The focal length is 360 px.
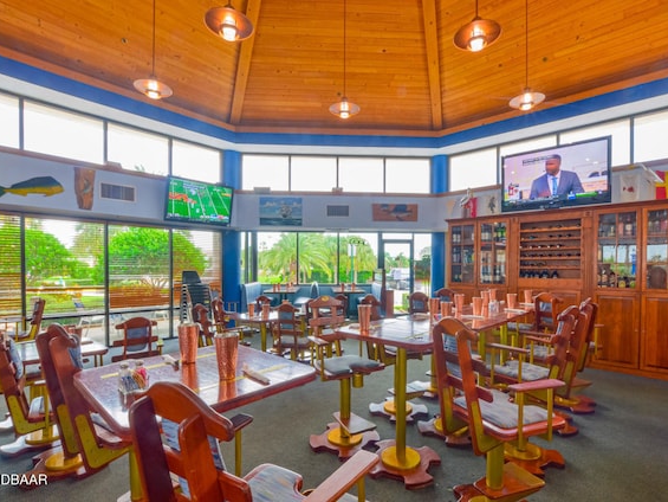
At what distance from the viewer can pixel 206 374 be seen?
1941 millimetres

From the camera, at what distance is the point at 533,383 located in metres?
2.12

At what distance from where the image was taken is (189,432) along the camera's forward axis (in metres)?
0.90

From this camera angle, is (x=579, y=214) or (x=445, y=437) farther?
(x=579, y=214)

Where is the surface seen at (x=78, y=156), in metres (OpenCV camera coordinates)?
(-4.19, -1.54, 5.92)

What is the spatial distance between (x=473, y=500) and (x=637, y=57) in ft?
21.8

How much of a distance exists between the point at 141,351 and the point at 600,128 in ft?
25.7

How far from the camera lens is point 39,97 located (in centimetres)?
554

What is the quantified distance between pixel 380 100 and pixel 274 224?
11.1 ft

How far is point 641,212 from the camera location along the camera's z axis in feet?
17.0

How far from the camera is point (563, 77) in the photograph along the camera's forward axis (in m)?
6.16

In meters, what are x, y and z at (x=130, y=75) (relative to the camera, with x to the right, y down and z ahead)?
(-3.39, -2.92, 6.01)

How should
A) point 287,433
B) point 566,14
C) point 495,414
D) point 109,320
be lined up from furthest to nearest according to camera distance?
point 109,320 → point 566,14 → point 287,433 → point 495,414

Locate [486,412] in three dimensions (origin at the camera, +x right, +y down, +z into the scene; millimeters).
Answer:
(912, 967, 2191)

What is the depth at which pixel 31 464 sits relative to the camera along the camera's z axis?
2.80m

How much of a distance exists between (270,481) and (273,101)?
7.13 metres

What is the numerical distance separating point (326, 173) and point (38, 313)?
586 cm

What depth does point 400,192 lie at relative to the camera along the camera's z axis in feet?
27.5

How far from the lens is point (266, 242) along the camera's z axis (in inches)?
344

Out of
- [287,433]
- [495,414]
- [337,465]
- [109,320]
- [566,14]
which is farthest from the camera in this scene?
[109,320]

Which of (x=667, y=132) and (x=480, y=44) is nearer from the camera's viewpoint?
(x=480, y=44)

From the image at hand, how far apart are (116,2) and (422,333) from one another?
605 cm

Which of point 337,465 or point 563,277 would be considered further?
point 563,277
